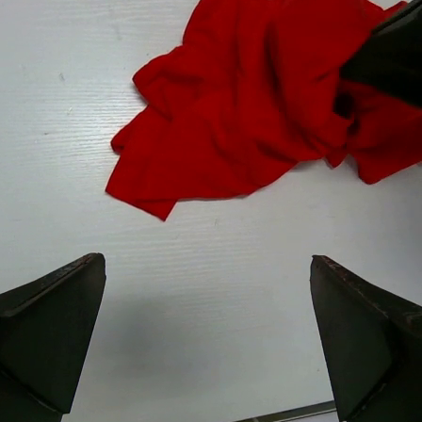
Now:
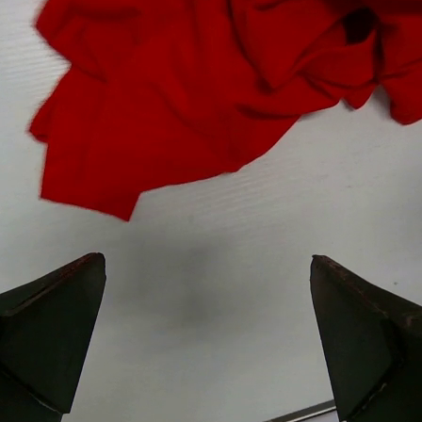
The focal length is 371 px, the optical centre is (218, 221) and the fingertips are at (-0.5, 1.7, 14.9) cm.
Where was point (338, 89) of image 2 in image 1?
[323, 148]
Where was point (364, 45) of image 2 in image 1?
[348, 119]
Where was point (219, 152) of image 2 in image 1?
[241, 175]
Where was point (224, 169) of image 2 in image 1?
[241, 190]
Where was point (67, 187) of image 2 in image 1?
[126, 187]
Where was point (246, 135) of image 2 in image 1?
[260, 167]
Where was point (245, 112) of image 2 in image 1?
[262, 150]
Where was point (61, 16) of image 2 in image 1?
[152, 75]
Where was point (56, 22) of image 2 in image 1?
[148, 78]
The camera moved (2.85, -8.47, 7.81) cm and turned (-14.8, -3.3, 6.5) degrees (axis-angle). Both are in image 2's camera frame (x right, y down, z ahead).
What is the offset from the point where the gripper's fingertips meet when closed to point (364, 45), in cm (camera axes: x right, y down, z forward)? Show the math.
In image 1: (348, 119)
Lens distortion: small
With the camera's turn undone = (348, 119) rotated by (14.8, 3.3, -6.5) degrees = (370, -17)
Disparity in y = -17 - 45 = -62 px
Pixels from centre = -17 - 221 = -238 px
Depth = (focal length × move down - pixels from centre × move ahead) / disparity = (371 × (-8.47) - (-238) × 7.81) / (-62) = (-3142.37 - (-1858.78)) / (-62) = -1283.59 / (-62) = 20.7 cm
Right of the camera ≈ 8.2 cm
Down from the camera ≈ -9.9 cm
From the fingertips = (right, down, depth) - fingertips = (8.2, -9.9, 20.7) - (-0.5, 1.7, 14.9) = (8.7, -11.6, 5.8) cm
If I closed now, would that point be between the fingertips? no
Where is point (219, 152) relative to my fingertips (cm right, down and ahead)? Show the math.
In image 1: (241, 175)
Lens distortion: small
With the camera's turn undone = (241, 175) rotated by (14.8, 3.3, -6.5) degrees = (254, 68)
Disparity in y = 68 - 152 = -84 px
Pixels from centre = 68 - 221 = -153 px
Depth = (focal length × move down - pixels from centre × move ahead) / disparity = (371 × (-8.47) - (-153) × 7.81) / (-84) = (-3142.37 - (-1194.93)) / (-84) = -1947.44 / (-84) = 23.2 cm
Right of the camera = (x - centre x) × depth / focal length = (219 - 218) × 23.2 / 371 = 0.1 cm
Down from the camera = (y - centre y) × depth / focal length = (152 - 221) × 23.2 / 371 = -4.3 cm
From the fingertips = (right, down, depth) - fingertips = (0.1, -4.3, 23.2) - (-0.5, 1.7, 14.9) = (0.6, -6.0, 8.3) cm
If I closed now, would that point be between the fingertips? no
